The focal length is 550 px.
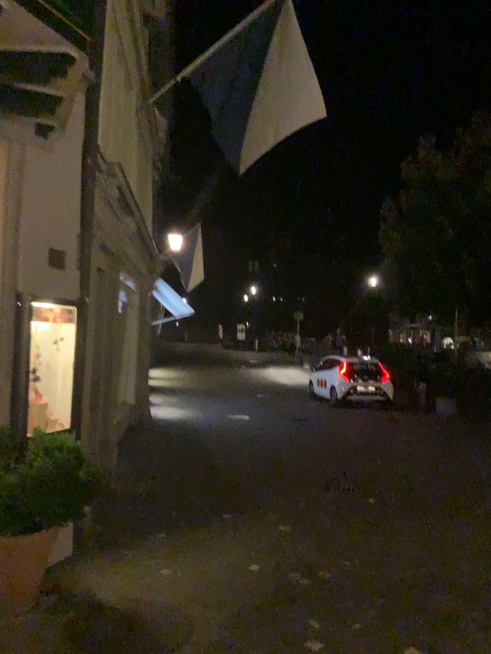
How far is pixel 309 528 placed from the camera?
4953mm

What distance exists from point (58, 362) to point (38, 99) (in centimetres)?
187

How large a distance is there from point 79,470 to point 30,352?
3.36 ft

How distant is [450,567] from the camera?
4.22m

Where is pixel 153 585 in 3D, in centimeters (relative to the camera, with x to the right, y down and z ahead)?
(-62, 180, 373)

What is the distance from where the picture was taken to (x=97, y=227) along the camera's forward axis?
15.3 ft

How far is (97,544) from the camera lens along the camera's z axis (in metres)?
4.45

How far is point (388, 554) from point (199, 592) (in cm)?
167

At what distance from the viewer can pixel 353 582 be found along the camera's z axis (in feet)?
12.8

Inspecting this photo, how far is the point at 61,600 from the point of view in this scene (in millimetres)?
3404

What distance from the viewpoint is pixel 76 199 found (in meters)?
4.12

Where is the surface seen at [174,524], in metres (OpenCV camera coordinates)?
(-0.64, 1.84, 4.95)

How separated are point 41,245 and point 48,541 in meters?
1.94

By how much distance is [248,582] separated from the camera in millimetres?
3844

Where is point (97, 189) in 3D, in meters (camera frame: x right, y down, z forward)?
(-1.20, -1.07, 4.49)

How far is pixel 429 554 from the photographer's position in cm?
446
